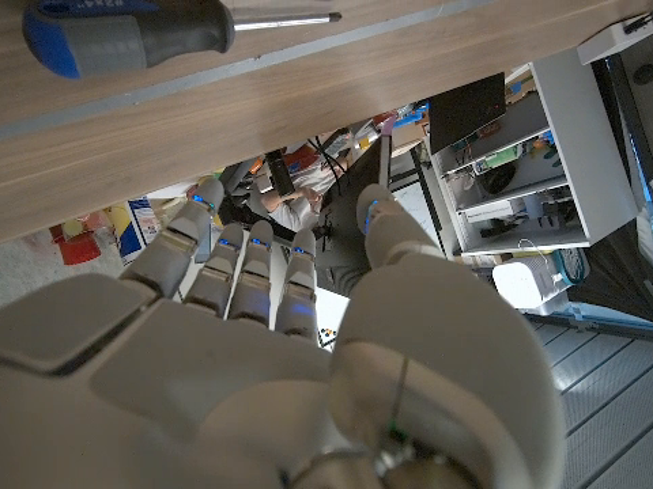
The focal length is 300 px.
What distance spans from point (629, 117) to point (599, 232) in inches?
23.64

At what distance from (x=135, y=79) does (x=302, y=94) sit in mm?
199

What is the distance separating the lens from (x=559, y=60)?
5.626 feet

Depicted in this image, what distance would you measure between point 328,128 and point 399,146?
0.828 meters

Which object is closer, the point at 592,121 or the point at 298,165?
the point at 298,165

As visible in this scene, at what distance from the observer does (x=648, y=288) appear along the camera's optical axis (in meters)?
1.923

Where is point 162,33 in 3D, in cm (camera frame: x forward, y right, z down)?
(16.7, -9.3, -11.0)

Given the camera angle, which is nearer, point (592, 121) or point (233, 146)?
point (233, 146)

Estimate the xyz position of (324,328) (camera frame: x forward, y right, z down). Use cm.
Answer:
(214.6, -2.0, 55.5)

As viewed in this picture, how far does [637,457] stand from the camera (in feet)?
4.638

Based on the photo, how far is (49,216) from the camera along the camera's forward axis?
39.4cm

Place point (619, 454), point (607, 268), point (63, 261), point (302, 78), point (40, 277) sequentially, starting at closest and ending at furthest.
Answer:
point (302, 78) < point (40, 277) < point (63, 261) < point (619, 454) < point (607, 268)

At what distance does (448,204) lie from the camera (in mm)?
2511

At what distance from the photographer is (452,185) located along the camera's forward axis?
98.33 inches

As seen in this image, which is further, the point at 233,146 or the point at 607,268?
the point at 607,268

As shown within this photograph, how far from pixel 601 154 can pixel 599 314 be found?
1.127 meters

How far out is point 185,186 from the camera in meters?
0.950

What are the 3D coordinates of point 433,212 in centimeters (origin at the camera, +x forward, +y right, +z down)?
(243.2, 83.1, -23.0)

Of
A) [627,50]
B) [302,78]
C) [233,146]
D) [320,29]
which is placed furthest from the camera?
[627,50]

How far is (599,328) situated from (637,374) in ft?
1.590

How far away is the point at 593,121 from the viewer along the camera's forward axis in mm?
1791

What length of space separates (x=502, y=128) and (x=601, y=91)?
507 mm

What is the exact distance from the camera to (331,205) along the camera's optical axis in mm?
1027
